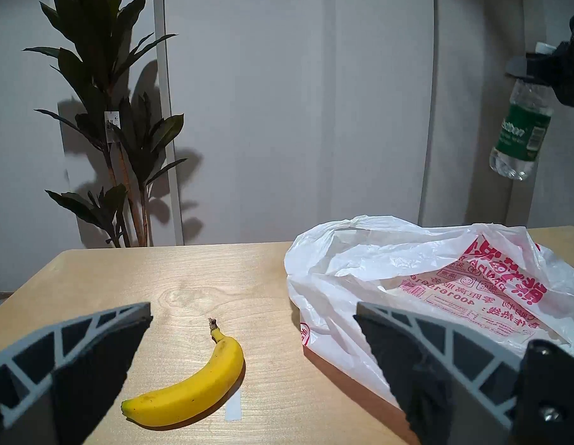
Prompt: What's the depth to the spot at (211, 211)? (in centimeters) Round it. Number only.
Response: 171

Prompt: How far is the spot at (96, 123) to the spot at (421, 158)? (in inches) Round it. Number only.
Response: 60

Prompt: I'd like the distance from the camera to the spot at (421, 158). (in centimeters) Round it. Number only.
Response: 160

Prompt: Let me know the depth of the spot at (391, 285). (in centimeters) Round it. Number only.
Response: 45

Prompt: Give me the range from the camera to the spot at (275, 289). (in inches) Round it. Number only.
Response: 18

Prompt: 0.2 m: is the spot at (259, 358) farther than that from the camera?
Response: Yes

